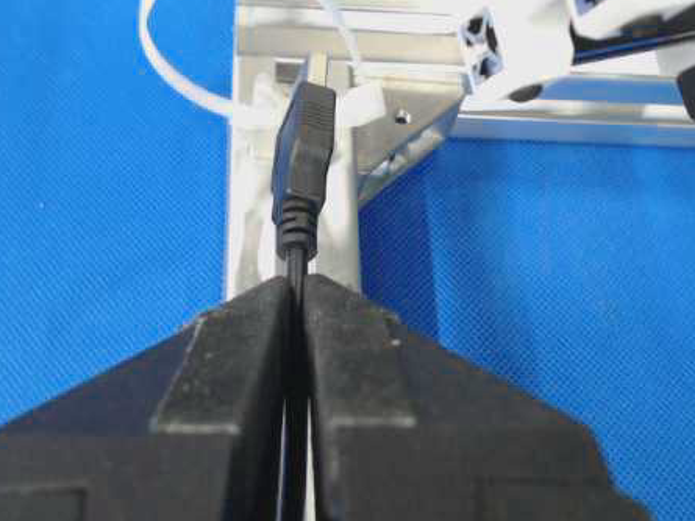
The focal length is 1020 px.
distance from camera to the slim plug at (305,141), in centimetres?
15.5 cm
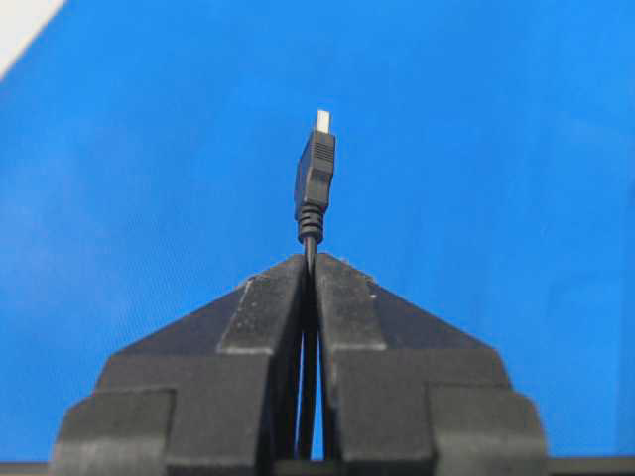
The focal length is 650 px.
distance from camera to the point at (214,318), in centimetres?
10.6 cm
